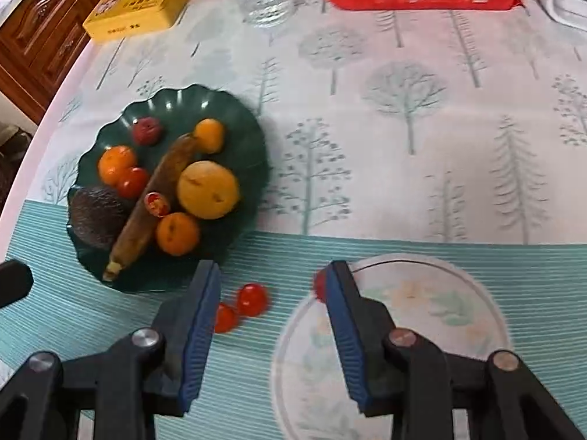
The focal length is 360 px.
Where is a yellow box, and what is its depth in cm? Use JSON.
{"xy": [146, 6], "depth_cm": 49.7}
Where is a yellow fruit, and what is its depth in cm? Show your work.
Position in the image: (207, 188)
Endpoints: (180, 176), (235, 205)
Span in the image = sqrt((235 - 180)^2 + (205 - 176)^2) = 62 px
Physical span: about 5.5 cm
Depth = focal length * physical span / span in the image = 360 * 5.5 / 62 = 31.9 cm
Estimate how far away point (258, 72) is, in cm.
42.5
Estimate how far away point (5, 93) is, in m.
1.007
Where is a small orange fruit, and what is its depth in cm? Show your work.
Position in the image: (178, 229)
Endpoints: (178, 212), (178, 256)
Span in the image = 256 - 212 = 44 px
Physical span: about 3.9 cm
Depth = focal length * physical span / span in the image = 360 * 3.9 / 44 = 31.9 cm
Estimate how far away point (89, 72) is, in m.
0.532
